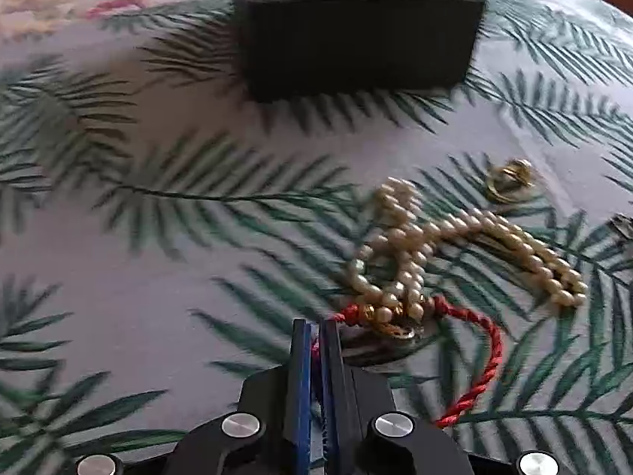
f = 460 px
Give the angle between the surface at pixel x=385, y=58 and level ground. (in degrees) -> 89 degrees
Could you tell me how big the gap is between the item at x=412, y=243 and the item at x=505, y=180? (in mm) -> 15 millimeters
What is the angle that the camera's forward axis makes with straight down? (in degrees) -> 39 degrees
